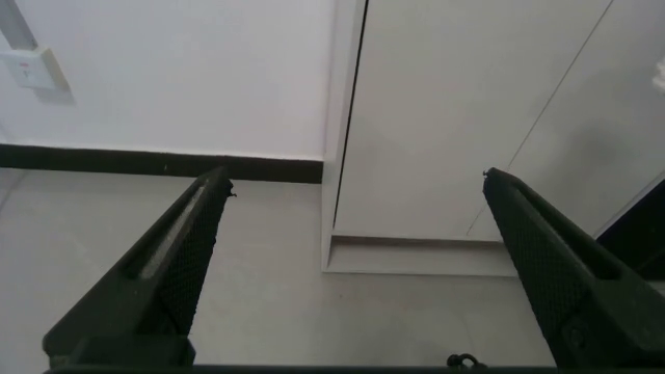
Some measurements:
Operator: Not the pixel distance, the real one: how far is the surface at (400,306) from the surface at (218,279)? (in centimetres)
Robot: 30.0cm
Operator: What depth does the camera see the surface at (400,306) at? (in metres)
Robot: 0.555m
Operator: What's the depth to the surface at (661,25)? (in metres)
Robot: 0.301m
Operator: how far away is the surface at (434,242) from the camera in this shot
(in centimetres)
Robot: 61.3cm
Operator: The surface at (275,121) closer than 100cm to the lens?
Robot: Yes
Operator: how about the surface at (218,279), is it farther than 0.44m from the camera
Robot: Yes
